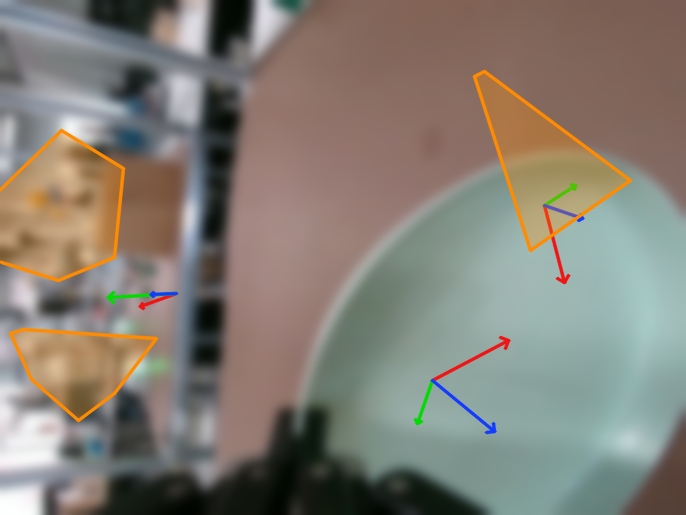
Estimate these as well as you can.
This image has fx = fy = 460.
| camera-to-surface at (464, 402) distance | 18.2 centimeters |
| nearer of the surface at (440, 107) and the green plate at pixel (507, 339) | The green plate at pixel (507, 339) |
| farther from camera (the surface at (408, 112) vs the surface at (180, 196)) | The surface at (180, 196) |
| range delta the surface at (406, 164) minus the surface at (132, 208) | -105.6 centimeters |
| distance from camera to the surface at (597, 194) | 16.5 centimeters |
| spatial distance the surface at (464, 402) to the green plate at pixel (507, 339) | 3.0 centimeters |
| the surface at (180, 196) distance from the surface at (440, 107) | 132.2 centimeters |
